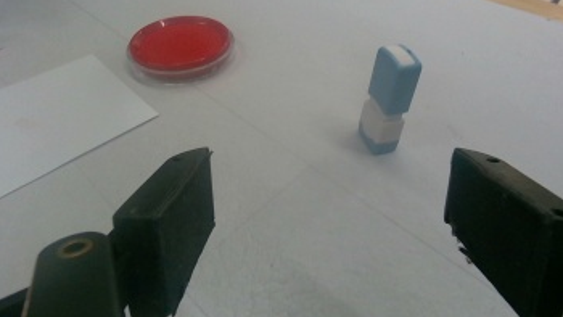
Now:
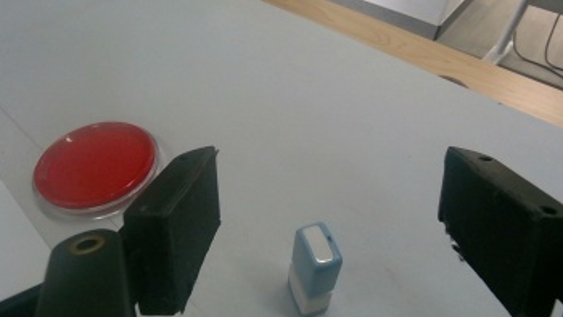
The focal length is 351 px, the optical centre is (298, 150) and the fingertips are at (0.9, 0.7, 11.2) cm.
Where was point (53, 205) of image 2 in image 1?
[144, 67]
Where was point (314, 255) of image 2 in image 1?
[397, 58]
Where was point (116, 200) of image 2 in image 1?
[197, 67]
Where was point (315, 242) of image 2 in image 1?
[397, 53]
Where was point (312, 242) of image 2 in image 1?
[395, 52]
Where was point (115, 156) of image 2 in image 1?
[197, 40]
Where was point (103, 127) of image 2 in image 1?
[191, 19]
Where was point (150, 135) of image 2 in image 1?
[229, 30]
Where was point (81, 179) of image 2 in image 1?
[168, 51]
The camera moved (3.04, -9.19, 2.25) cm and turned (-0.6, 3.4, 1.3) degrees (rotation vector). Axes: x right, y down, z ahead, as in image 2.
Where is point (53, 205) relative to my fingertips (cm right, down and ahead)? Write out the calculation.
Same point in image 1: (144, 67)
Lens distortion: small
With the camera's turn undone = (144, 67) rotated by (0.6, -3.4, -1.3) degrees = (116, 65)
Shift in y = 65 − 205 = -140 px
Pixels from centre = 65 − 150 = -85 px
Depth = (focal length × move down − pixels from centre × move ahead) ÷ shift = (351 × (-9.19) − (-85) × 2.25) ÷ (-140) = (-3225.69 − (-191.25)) ÷ (-140) = -3034.44 ÷ (-140) = 21.7 cm
Right of the camera ≈ -15.3 cm
Down from the camera ≈ 3.4 cm
From the fingertips = (right, down, depth) − fingertips = (-15.3, 3.4, 21.7) − (0.9, 0.7, 11.2) = (-16.2, 2.7, 10.5) cm
Would closing now pinch that exact spot? no
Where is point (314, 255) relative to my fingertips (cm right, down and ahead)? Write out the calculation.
Same point in image 1: (397, 58)
Lens distortion: small
With the camera's turn undone = (397, 58) rotated by (0.6, -3.4, -1.3) degrees = (373, 53)
Shift in y = 53 − 255 = -202 px
Pixels from centre = 53 − 150 = -97 px
Depth = (focal length × move down − pixels from centre × move ahead) ÷ shift = (351 × (-9.19) − (-97) × 2.25) ÷ (-202) = (-3225.69 − (-218.25)) ÷ (-202) = -3007.44 ÷ (-202) = 14.9 cm
Right of the camera = (x − centre x) × depth ÷ focal length = (314 − 298) × 14.9 ÷ 351 = 0.7 cm
Down from the camera = (y − centre y) × depth ÷ focal length = (255 − 150) × 14.9 ÷ 351 = 4.5 cm
From the fingertips = (right, down, depth) − fingertips = (0.7, 4.5, 14.9) − (0.9, 0.7, 11.2) = (-0.2, 3.8, 3.7) cm
Would closing now pinch that exact spot? no
